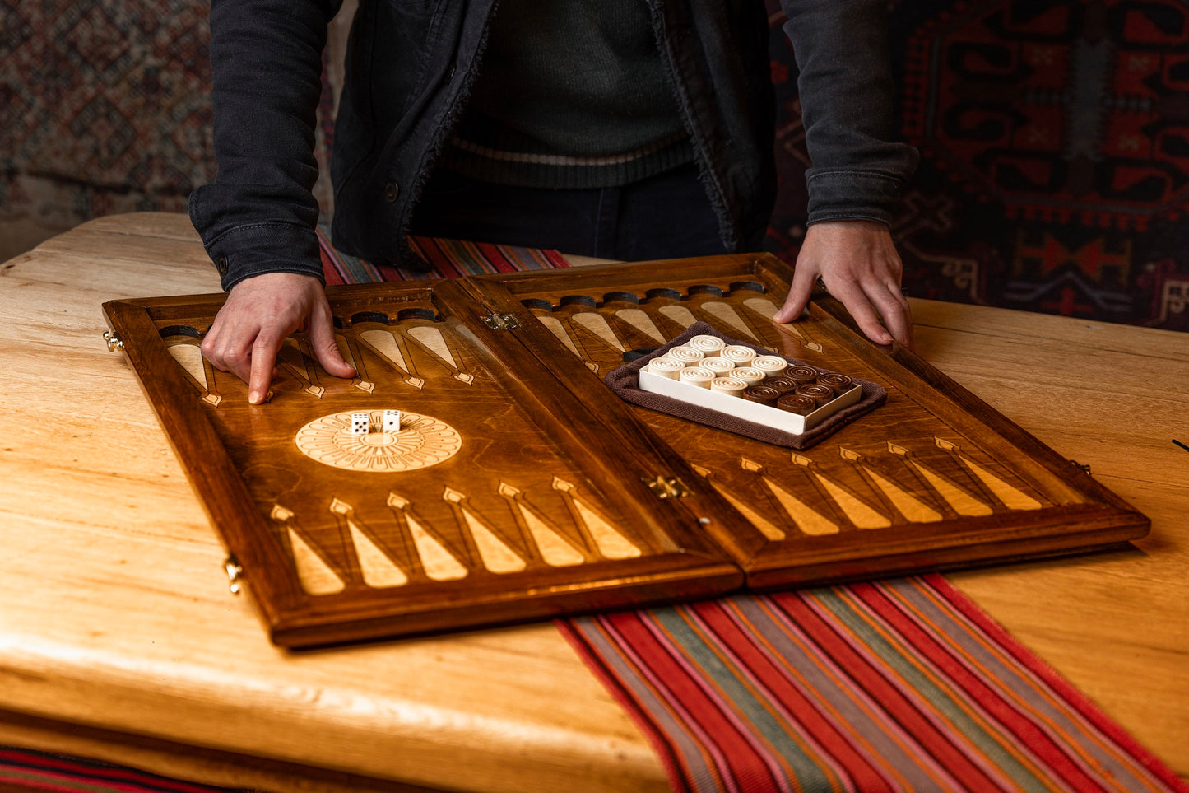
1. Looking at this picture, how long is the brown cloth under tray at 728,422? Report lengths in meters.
0.21
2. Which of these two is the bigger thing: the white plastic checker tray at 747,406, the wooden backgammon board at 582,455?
wooden backgammon board
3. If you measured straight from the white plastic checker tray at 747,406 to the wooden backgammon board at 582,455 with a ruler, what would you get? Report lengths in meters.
0.14
